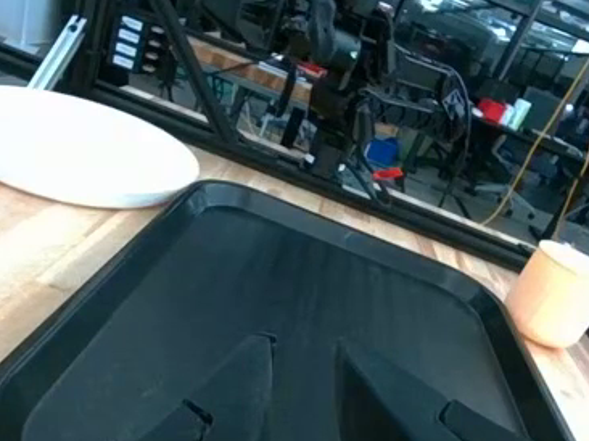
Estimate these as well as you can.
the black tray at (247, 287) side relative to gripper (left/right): left
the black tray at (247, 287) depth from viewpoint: 43.7 centimeters
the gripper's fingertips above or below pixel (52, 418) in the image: above
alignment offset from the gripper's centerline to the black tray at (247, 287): left by 2.7 centimeters; down by 10.5 centimeters
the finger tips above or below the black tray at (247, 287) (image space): below
